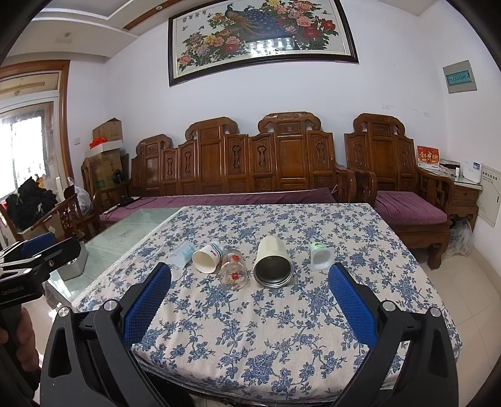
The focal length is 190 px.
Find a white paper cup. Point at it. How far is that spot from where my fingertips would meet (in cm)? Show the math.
Where the fingertips would meet: pixel (250, 264), depth ≈ 12.9 cm
White paper cup: pixel (206, 259), depth ≈ 49.3 cm
Forward = object depth - fingertip depth = 49.3 - 12.9 = 36.4 cm
Right of the fingertips ≈ -11.6 cm
Down from the fingertips ≈ 9.2 cm
Distance = sqrt(forward^2 + right^2 + down^2) = sqrt(36.4^2 + (-11.6)^2 + 9.2^2) = 39.3 cm
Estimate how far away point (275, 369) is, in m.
0.23
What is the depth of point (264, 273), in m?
0.44
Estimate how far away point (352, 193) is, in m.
0.91
